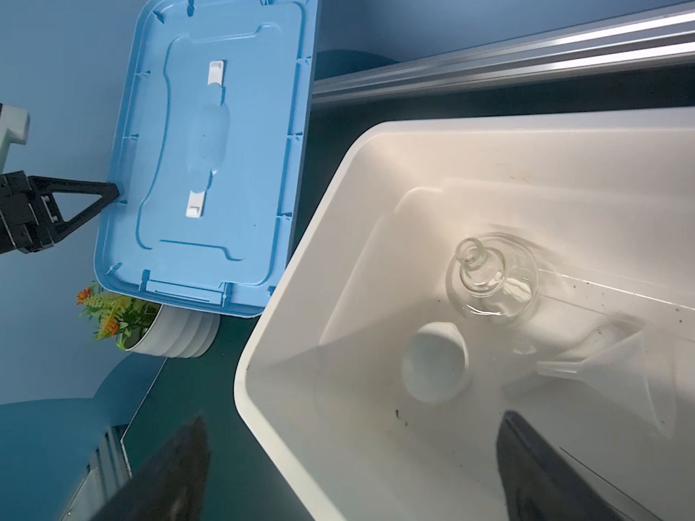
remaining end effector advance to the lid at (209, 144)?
around 335mm
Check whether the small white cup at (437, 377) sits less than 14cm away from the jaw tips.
no
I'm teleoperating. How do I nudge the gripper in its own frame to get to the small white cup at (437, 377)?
right 78mm / down 148mm / forward 149mm
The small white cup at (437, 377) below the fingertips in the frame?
no
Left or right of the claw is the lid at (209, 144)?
left
